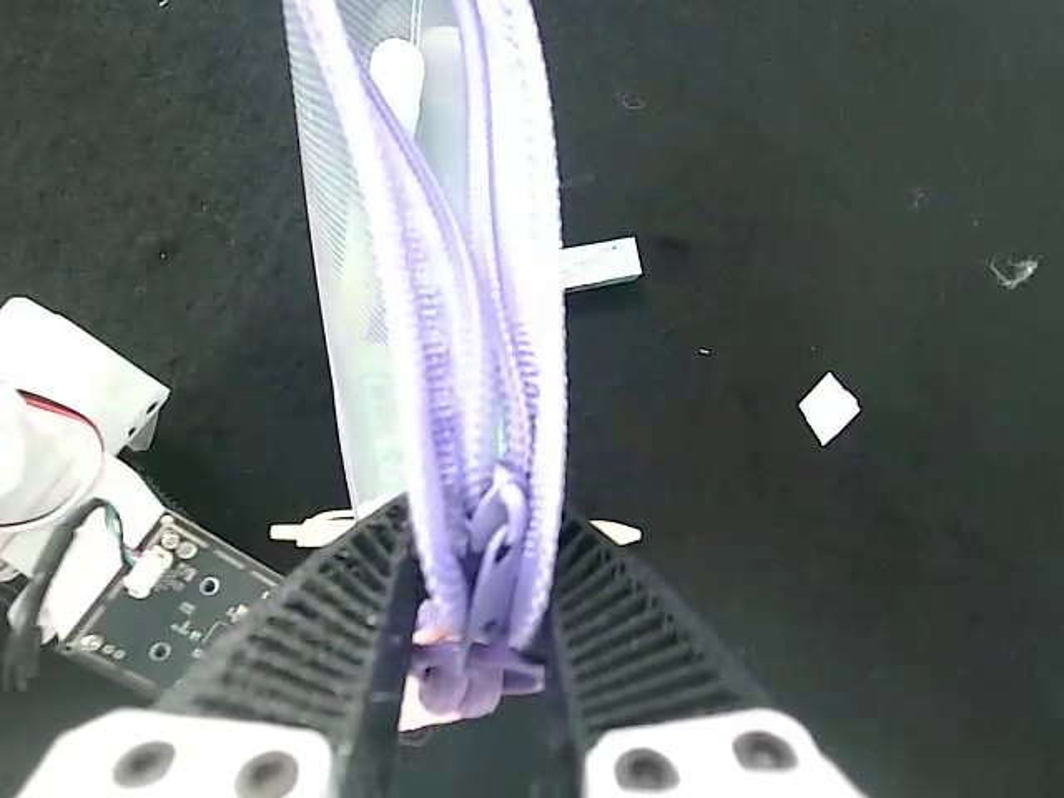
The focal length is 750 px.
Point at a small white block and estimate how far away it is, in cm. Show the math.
Pixel: (599, 263)
Edge pixels: (597, 244), (603, 285)
Span in the image = sqrt((603 - 597)**2 + (285 - 244)**2) = 41 px
Physical span ~ 1.7 cm
Depth = focal length * physical span / span in the image = 750 * 1.7 / 41 = 31.1 cm
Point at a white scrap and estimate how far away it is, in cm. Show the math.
Pixel: (827, 408)
Edge pixels: (810, 424), (847, 390)
Span in the image = sqrt((847 - 810)**2 + (424 - 390)**2) = 50 px
Physical span ~ 2.2 cm
Depth = focal length * physical span / span in the image = 750 * 2.2 / 50 = 33.0 cm
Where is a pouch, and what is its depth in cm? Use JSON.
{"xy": [449, 333], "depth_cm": 11.0}
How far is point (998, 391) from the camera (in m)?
0.326
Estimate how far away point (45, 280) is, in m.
0.293
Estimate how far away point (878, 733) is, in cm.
30.3
